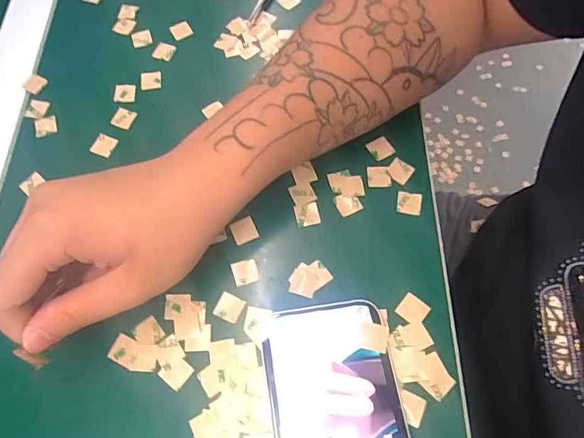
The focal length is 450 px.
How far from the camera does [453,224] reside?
462mm

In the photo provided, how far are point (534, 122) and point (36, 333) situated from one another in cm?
126.5

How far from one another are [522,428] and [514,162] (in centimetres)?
101.6

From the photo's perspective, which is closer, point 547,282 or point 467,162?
point 547,282

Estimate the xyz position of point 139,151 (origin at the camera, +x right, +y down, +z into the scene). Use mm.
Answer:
(-112, -49, 318)

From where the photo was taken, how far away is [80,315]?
213mm

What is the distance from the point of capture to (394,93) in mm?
278

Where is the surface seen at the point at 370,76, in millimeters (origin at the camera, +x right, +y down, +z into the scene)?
(46, -85, 264)

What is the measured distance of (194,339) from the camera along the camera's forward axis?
0.26 metres

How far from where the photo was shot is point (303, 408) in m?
0.24

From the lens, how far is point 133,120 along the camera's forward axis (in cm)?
32.4

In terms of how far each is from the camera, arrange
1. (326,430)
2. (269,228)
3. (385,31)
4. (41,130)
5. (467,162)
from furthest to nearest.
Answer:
(467,162)
(41,130)
(269,228)
(385,31)
(326,430)

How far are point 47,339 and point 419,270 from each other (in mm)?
210

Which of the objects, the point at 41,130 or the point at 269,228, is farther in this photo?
the point at 41,130

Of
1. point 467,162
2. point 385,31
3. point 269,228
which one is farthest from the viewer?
point 467,162

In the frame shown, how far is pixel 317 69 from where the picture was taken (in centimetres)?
25.7

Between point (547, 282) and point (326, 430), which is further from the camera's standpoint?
point (547, 282)

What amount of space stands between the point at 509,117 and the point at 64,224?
1230 millimetres

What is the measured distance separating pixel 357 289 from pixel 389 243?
36 mm

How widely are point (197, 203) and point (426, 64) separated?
0.546 feet

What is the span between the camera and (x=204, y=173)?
232 mm

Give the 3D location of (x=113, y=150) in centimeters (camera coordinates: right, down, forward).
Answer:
(-12.9, -5.0, 31.5)

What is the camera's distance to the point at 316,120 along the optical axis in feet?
0.85
